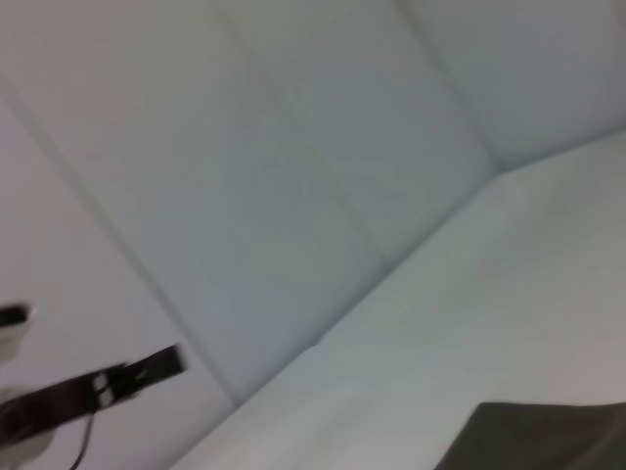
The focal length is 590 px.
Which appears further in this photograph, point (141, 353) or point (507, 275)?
point (141, 353)

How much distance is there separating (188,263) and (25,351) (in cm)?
25.3

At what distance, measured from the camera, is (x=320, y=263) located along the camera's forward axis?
105.3 centimetres

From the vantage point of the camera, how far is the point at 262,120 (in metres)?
1.03

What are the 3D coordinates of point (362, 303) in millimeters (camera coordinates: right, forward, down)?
(77, 1035, 115)

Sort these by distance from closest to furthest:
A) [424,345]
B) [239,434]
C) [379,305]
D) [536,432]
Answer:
[536,432] < [424,345] < [239,434] < [379,305]

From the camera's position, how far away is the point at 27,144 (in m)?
0.83

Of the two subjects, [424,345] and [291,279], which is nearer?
[424,345]

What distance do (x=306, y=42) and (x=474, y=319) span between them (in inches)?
24.55

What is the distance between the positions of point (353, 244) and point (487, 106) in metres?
0.41

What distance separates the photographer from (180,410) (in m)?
0.90

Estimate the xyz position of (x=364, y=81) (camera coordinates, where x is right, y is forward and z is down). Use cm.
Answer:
(8.8, 114.2, -29.9)

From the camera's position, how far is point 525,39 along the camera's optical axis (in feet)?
3.50

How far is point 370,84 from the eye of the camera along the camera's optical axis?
3.766ft

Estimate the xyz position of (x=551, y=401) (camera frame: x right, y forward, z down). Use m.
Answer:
(0.190, 0.488, 0.134)

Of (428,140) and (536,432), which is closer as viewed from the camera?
(536,432)

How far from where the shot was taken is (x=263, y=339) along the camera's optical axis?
0.98 metres

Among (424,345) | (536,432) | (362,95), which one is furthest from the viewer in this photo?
(362,95)

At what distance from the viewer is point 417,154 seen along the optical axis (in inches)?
46.97

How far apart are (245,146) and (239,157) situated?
0.02 m

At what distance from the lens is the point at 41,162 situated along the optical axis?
841 millimetres

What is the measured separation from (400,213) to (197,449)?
56.7cm

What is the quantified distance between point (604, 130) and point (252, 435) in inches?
31.62
